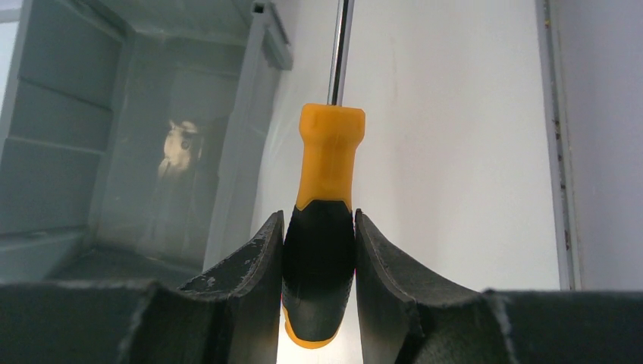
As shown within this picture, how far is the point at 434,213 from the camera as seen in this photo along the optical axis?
0.496m

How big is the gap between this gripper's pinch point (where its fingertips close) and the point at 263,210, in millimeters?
379

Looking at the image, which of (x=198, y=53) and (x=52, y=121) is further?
(x=198, y=53)

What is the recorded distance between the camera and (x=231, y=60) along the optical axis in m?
0.525

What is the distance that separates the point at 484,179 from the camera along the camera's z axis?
19.40 inches

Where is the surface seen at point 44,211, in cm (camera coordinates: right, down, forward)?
(-38.5, 4.1, 44.5)

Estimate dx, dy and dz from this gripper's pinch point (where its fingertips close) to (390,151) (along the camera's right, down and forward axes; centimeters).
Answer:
(10.4, -6.4, 35.5)

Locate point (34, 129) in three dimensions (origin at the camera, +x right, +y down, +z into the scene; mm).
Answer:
(-369, -67, 411)

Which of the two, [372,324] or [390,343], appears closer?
[390,343]

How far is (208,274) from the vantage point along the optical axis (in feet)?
0.260

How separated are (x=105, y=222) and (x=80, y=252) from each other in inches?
2.25

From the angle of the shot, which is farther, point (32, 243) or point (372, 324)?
point (32, 243)

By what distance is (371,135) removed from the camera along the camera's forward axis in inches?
19.99

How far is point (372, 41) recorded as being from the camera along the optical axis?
513 millimetres

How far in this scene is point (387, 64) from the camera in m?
0.510

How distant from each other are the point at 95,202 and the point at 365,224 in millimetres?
560

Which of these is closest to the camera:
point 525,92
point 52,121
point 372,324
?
point 372,324

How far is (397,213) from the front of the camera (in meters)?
0.500

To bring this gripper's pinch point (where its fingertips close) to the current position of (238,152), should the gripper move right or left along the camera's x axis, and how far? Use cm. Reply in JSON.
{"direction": "left", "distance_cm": 9.3}

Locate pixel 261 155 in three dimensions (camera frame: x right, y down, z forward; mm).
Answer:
(-97, -41, 506)

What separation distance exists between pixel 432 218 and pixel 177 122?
43.1cm

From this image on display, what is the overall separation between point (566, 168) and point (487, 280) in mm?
212

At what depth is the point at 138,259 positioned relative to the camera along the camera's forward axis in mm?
519

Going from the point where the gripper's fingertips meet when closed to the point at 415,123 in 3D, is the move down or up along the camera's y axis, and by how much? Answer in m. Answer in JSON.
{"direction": "up", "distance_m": 0.108}

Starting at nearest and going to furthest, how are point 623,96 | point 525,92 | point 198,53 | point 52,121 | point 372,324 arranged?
point 372,324
point 623,96
point 52,121
point 525,92
point 198,53

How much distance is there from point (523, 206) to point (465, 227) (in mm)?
91

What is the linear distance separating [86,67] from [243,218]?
316 millimetres
